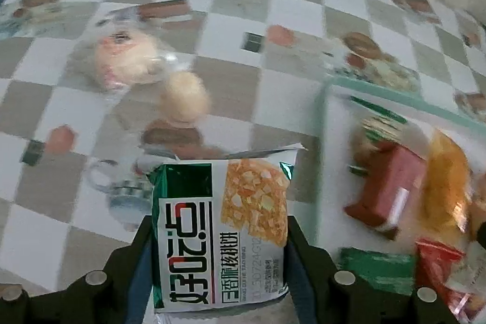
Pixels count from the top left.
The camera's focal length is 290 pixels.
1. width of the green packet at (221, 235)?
4.8cm
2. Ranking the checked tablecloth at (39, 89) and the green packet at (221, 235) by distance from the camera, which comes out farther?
The checked tablecloth
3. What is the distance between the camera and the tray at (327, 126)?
25.1cm
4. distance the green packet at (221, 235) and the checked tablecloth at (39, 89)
26.0cm
